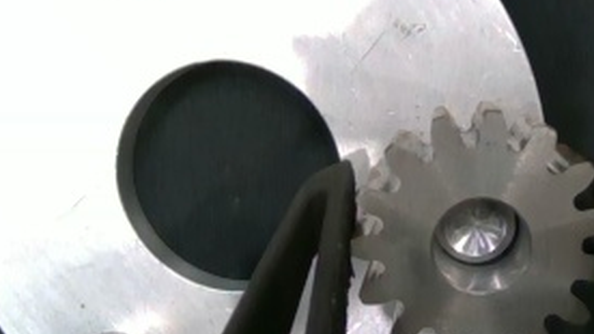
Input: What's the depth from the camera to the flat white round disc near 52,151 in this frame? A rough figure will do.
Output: Roughly 17 cm
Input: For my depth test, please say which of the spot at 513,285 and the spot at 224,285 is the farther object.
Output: The spot at 224,285
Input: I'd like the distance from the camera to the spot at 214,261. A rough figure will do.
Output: Roughly 17 cm
